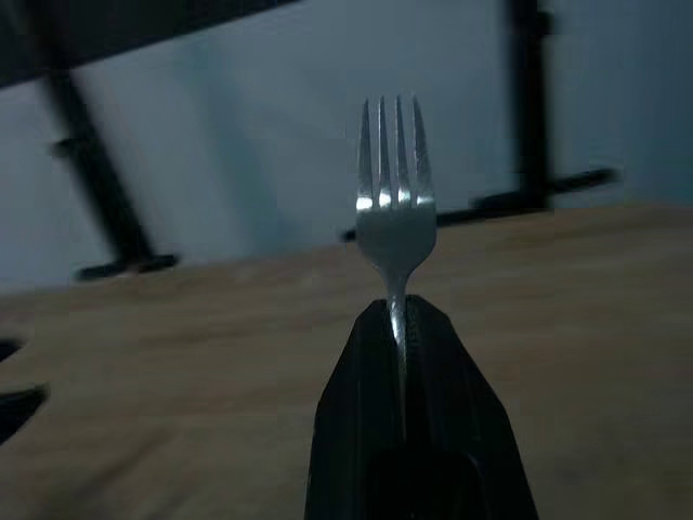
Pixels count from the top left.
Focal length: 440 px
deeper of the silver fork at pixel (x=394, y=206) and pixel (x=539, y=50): pixel (x=539, y=50)
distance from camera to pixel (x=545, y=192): 75.8 cm
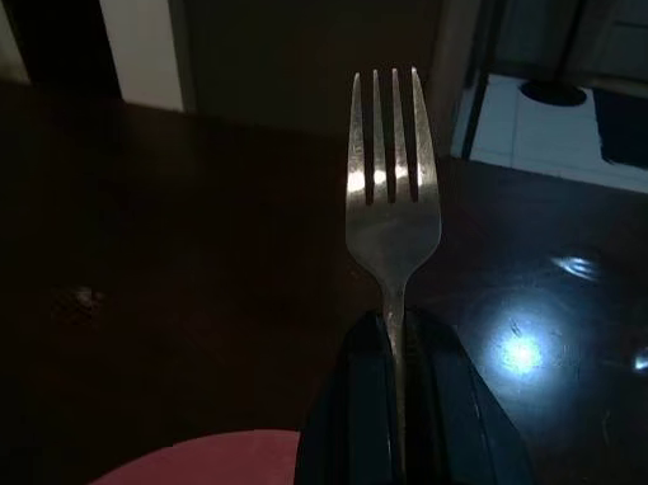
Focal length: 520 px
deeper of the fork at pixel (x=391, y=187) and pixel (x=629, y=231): pixel (x=629, y=231)
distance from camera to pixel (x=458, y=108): 86.0 cm
